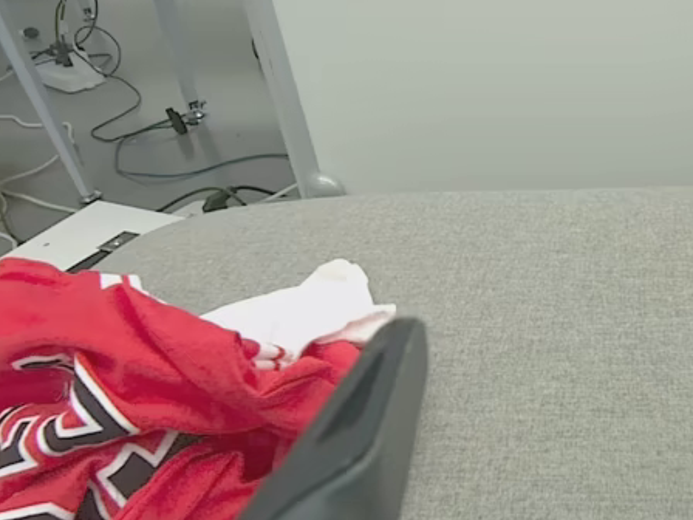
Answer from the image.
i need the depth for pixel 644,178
It's 66.0cm away.
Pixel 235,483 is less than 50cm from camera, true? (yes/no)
Yes
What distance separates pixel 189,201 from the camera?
It's about 137.0cm away.
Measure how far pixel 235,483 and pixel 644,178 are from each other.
52.5cm or so.
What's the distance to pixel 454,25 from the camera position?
Approximately 65.0cm.
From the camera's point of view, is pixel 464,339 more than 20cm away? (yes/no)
Yes
